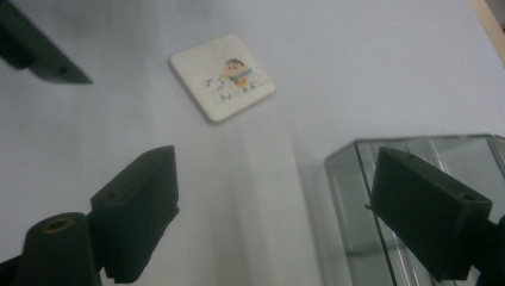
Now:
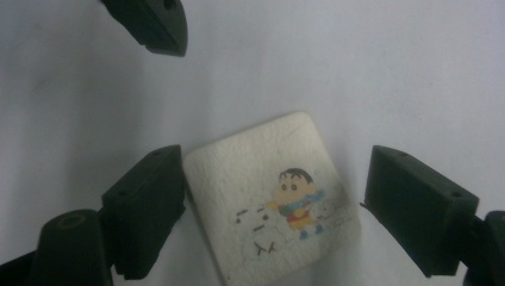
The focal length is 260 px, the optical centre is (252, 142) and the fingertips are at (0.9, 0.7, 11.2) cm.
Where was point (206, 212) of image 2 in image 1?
[188, 81]
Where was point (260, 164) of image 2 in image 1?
[214, 57]
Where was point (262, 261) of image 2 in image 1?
[226, 103]
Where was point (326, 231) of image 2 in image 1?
[257, 88]
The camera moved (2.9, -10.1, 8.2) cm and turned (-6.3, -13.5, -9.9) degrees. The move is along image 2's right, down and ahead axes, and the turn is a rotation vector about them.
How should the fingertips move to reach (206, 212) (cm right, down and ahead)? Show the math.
Same point in image 1: (188, 81)
Lens distortion: small
With the camera's turn undone = (188, 81) rotated by (6.3, 13.5, 9.9) degrees = (263, 47)
Parallax in y = 47 - 212 = -165 px
Pixels from centre = 47 - 142 = -95 px
Depth = (focal length · move down - pixels from centre · move ahead) / parallax = (260 · (-10.1) - (-95) · 8.2) / (-165) = (-2626 - (-779)) / (-165) = -1847 / (-165) = 11.2 cm
Right of the camera = (x - centre x) · depth / focal length = (206 - 252) · 11.2 / 260 = -2.0 cm
Down from the camera = (y - centre y) · depth / focal length = (212 - 142) · 11.2 / 260 = 3.0 cm
Offset = (right, down, depth) - fingertips = (-2.0, 3.0, 11.2) - (0.9, 0.7, 11.2) = (-2.9, 2.3, 0.0) cm
Would closing now pinch that exact spot? no
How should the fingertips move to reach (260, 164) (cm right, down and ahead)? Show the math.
Same point in image 1: (214, 57)
Lens distortion: small
With the camera's turn undone = (214, 57) rotated by (6.3, 13.5, 9.9) degrees = (293, 24)
Parallax in y = 24 - 164 = -140 px
Pixels from centre = 24 - 142 = -118 px
Depth = (focal length · move down - pixels from centre · move ahead) / parallax = (260 · (-10.1) - (-118) · 8.2) / (-140) = (-2626 - (-967.6)) / (-140) = -1658.4 / (-140) = 11.8 cm
Right of the camera = (x - centre x) · depth / focal length = (260 - 252) · 11.8 / 260 = 0.4 cm
Down from the camera = (y - centre y) · depth / focal length = (164 - 142) · 11.8 / 260 = 1.0 cm
Offset = (right, down, depth) - fingertips = (0.4, 1.0, 11.8) - (0.9, 0.7, 11.2) = (-0.5, 0.3, 0.6) cm
Would closing now pinch that exact spot? maybe
